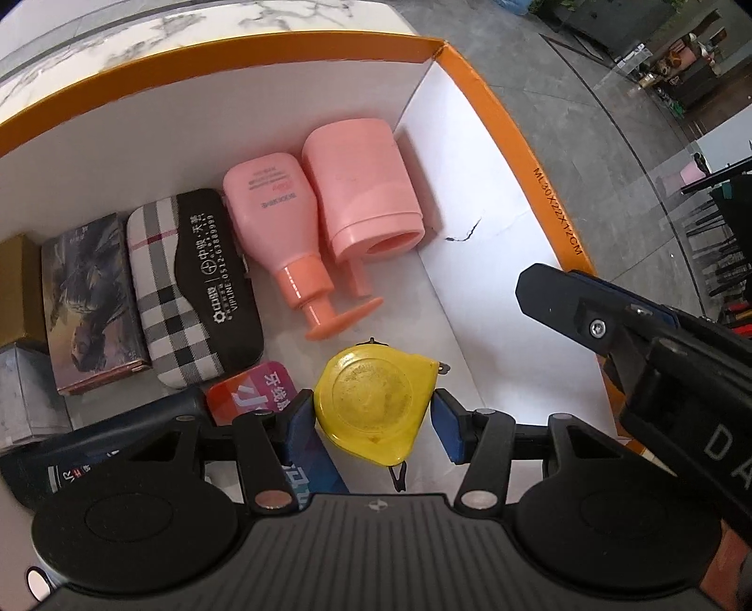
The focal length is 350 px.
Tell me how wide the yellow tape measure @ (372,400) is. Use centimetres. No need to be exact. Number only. 5
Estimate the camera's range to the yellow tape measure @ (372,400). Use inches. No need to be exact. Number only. 6
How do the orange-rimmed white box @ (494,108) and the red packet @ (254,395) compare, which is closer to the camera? orange-rimmed white box
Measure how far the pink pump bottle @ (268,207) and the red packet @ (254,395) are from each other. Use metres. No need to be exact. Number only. 0.09
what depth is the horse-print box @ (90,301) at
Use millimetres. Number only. 136
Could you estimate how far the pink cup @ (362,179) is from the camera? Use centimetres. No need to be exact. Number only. 17
